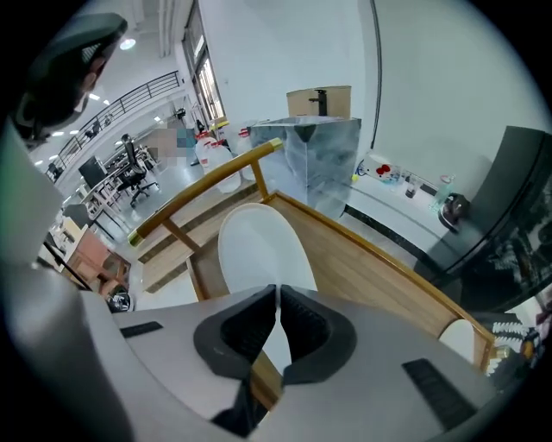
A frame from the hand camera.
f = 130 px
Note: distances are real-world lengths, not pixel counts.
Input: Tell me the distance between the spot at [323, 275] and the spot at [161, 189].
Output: 2.85 meters
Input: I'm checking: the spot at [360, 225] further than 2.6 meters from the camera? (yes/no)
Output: No
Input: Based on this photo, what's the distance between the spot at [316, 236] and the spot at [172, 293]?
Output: 1.32 meters
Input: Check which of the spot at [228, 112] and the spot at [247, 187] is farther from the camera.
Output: The spot at [228, 112]
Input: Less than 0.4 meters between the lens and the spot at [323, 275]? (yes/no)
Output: Yes
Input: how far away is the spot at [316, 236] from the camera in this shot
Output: 0.26 meters
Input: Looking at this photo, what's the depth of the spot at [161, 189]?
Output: 1.87 meters
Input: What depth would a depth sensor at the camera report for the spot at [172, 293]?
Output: 0.87 meters
